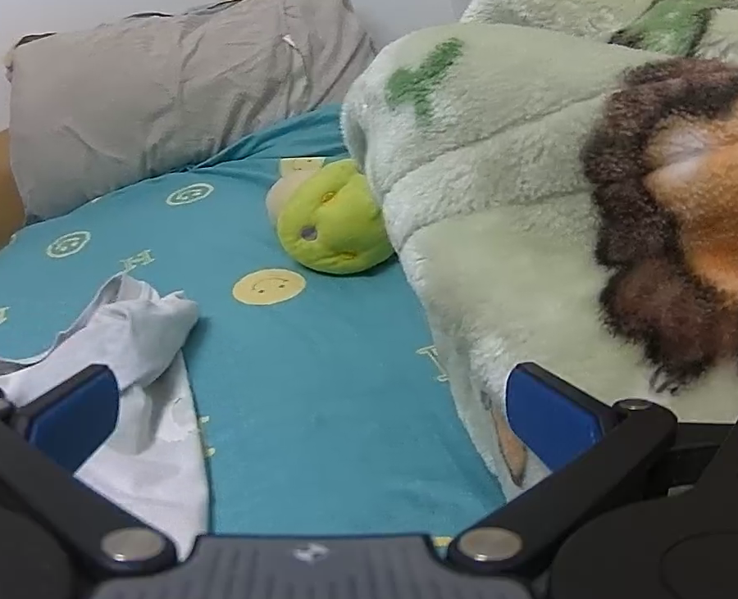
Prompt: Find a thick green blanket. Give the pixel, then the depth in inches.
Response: (508, 143), 8 inches

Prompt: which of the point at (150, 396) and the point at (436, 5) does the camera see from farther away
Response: The point at (436, 5)

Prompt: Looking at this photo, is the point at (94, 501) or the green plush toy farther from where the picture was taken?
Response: The green plush toy

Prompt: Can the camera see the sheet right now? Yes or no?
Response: Yes

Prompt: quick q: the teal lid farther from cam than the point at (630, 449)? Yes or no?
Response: No teal lid in this image

